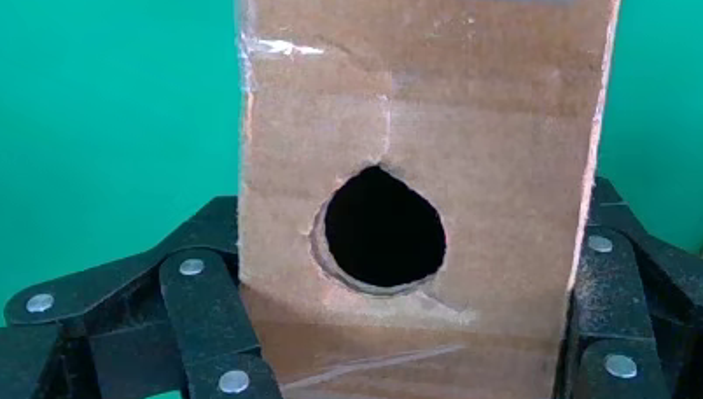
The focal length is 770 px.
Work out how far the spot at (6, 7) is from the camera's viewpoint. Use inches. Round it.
21 inches
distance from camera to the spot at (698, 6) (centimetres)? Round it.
44 centimetres
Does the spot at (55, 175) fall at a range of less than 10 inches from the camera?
No
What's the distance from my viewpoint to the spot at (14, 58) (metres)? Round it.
0.54 metres
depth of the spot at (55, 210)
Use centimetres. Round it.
54 centimetres
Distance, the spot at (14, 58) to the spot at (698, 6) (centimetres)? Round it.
46 centimetres
